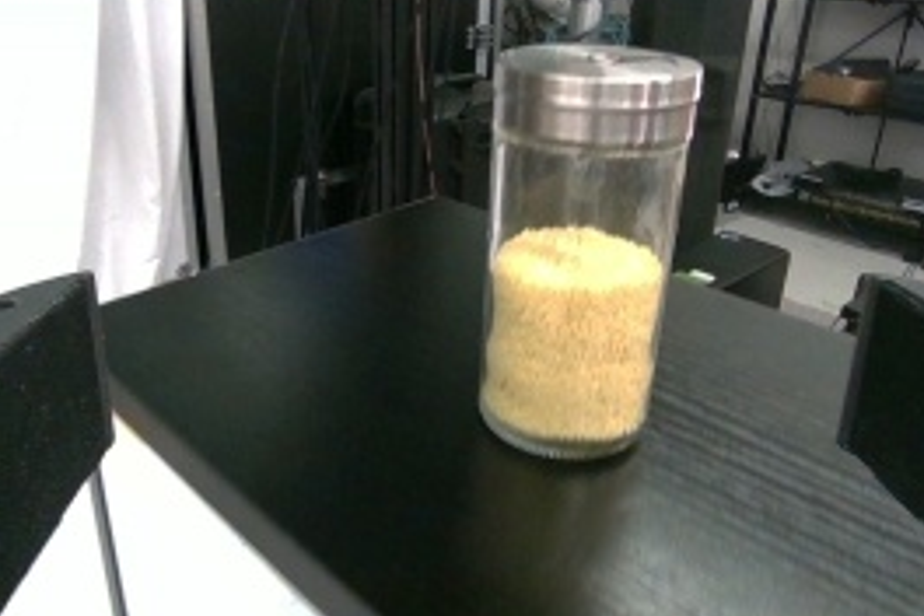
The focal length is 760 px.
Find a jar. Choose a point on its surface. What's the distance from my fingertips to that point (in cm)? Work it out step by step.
Where the fingertips would meet: at (462, 298), depth: about 11.2 cm
Jar: at (579, 292), depth: about 18.1 cm
Ahead = object depth - fingertip depth = 18.1 - 11.2 = 6.9 cm
Right of the fingertips: about 3.3 cm
Down from the fingertips: about 0.3 cm
Total distance = sqrt(ahead^2 + right^2 + down^2) = sqrt(6.9^2 + 3.3^2 + 0.3^2) = 7.7 cm
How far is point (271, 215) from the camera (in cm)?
208.4
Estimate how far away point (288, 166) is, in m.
2.069
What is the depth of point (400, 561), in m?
0.169
